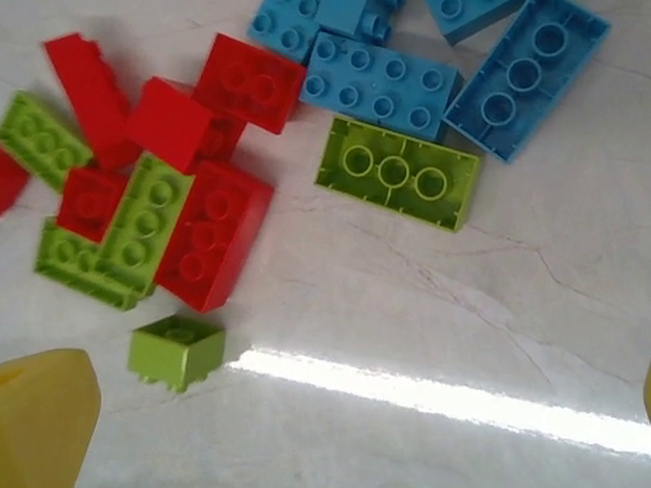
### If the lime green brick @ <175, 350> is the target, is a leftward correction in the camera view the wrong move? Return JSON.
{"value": "no"}

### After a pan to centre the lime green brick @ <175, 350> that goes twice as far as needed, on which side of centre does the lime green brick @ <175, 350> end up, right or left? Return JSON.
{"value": "right"}

